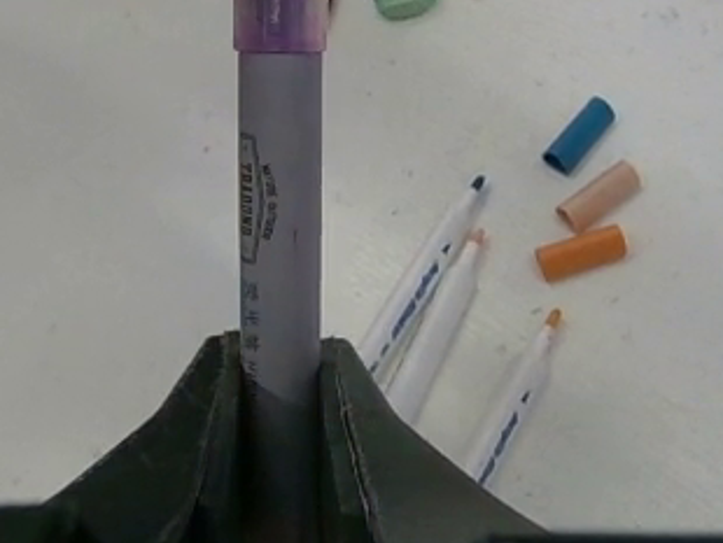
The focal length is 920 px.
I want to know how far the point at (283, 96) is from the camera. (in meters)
approx. 0.114 m
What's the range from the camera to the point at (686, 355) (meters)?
approx. 0.318 m
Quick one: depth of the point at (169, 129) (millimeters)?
approx. 414 mm
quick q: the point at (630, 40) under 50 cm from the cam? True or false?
true
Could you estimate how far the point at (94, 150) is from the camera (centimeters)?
approx. 42.1 cm
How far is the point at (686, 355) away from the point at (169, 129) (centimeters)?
approx. 23.8 cm
